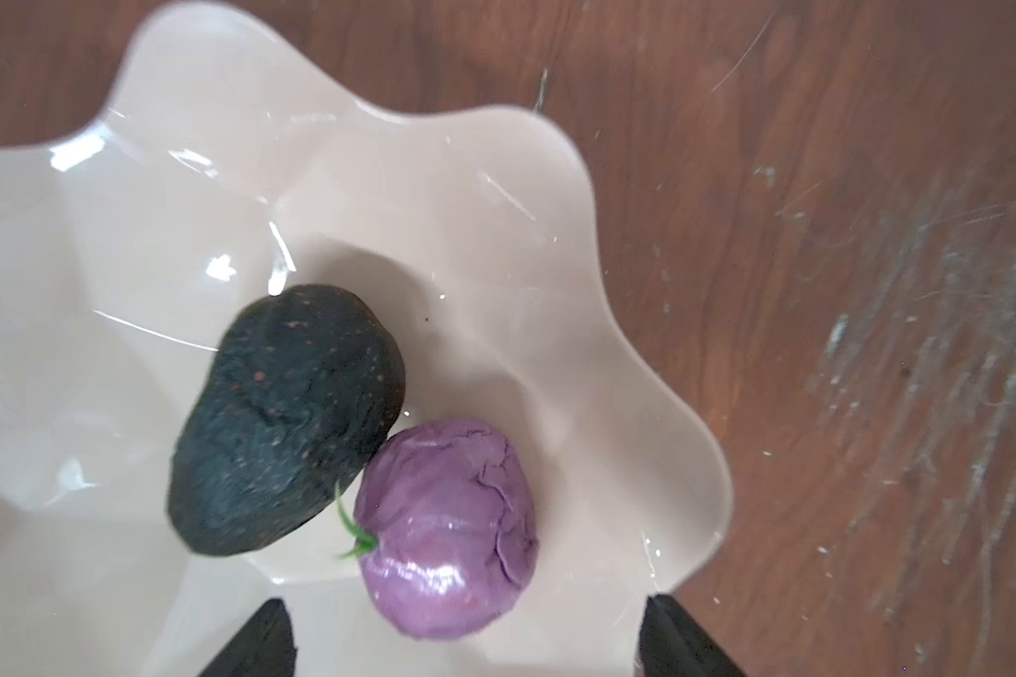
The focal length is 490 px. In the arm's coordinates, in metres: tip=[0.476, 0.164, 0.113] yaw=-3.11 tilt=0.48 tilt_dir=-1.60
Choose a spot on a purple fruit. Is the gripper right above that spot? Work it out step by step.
Purple fruit: pixel (447, 527)
Going straight down, the gripper lands at: (460, 549)
Gap right in the picture ≈ -0.004 m
Gap up in the picture ≈ 0.005 m
Picture right, in the arm's axes = (cos(yaw), sin(yaw)) = (cos(-3.11), sin(-3.11)) = (-1.000, -0.032)
Picture up, in the arm's axes = (-sin(yaw), cos(yaw)) = (0.032, -1.000)
Move = gap right × picture right + gap up × picture up = -0.004 × (-1.000, -0.032) + 0.005 × (0.032, -1.000) = (0.004, -0.005) m
Goal = tip + move = (0.476, 0.164) + (0.004, -0.005) = (0.480, 0.159) m
Distance to move = √(0.004² + (-0.005)²) = 0.006 m
Lined up (within 0.02 m)? 0.006 < 0.02, so yes
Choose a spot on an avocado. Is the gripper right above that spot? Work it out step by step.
Avocado: pixel (284, 421)
Going straight down, the gripper lands at: (460, 549)
Gap right in the picture ≈ -0.047 m
Gap up in the picture ≈ 0.031 m
Picture right, in the arm's axes = (cos(yaw), sin(yaw)) = (cos(-3.11), sin(-3.11)) = (-1.000, -0.032)
Picture up, in the arm's axes = (-sin(yaw), cos(yaw)) = (0.032, -1.000)
Move = gap right × picture right + gap up × picture up = -0.047 × (-1.000, -0.032) + 0.031 × (0.032, -1.000) = (0.048, -0.029) m
Goal = tip + move = (0.476, 0.164) + (0.048, -0.029) = (0.524, 0.135) m
Distance to move = √(0.048² + (-0.029)²) = 0.056 m
Lined up (within 0.02 m)? 0.056 ≥ 0.02, so no
